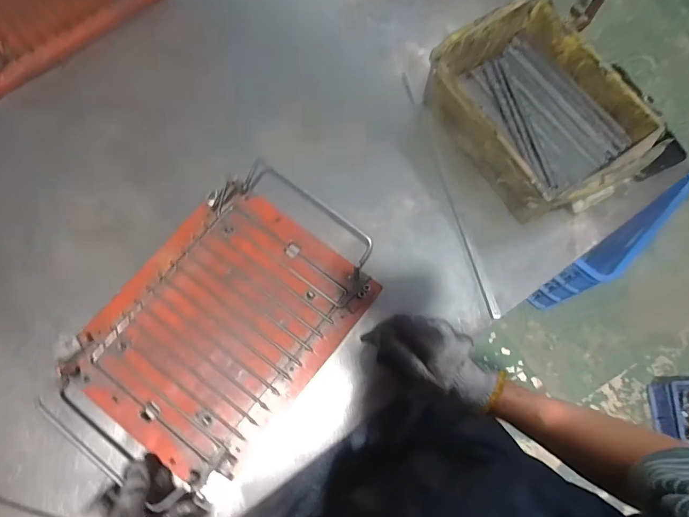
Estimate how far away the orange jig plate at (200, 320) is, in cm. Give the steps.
Edges: (304, 227), (115, 447)
True size ≈ 33.5 cm
Size in the image = √((304 - 115)² + (447 - 227)²) = 290 px
Focal length ≈ 400 px
Distance = focal length × true size / size in the image = 400 × 33.5 / 290 = 46.2 cm
